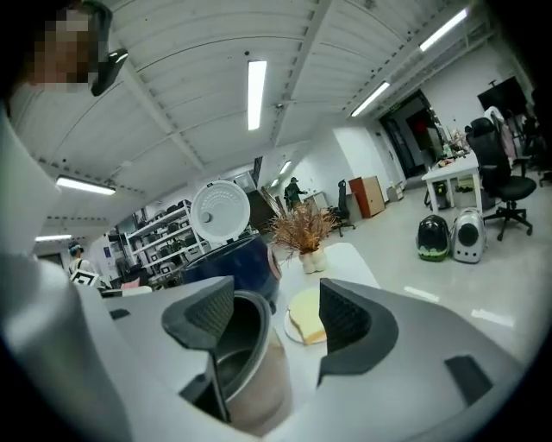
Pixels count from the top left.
Input: Point (216,125) closer than 3.2m to the lens? True or false?
Output: true
Input: closer to camera: point (202,119) or point (285,227)?
Output: point (285,227)
Input: Point (163,274) is how far from the camera (meters)?
Output: 2.30
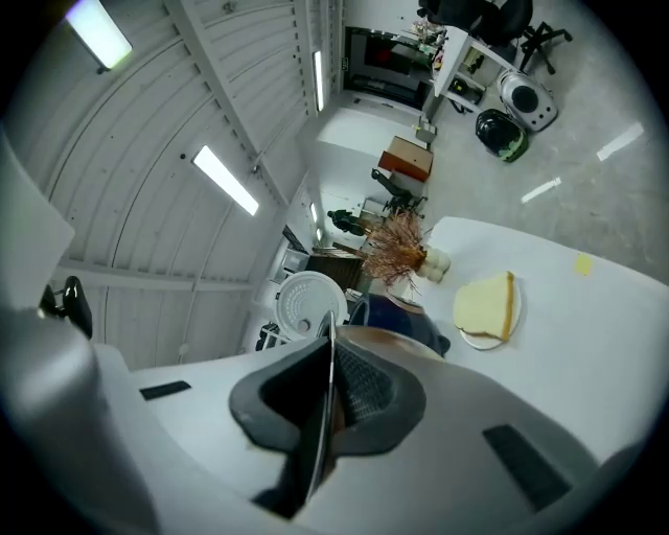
Input: The dried-plant vase at pixel (402,248) closer than 0.5m to the lens? True or false?
Output: true
Input: closer to camera: point (297,164) or point (211,248)?
Output: point (211,248)
Input: Point (434,258) is how far from the camera (meters)?
Output: 0.39
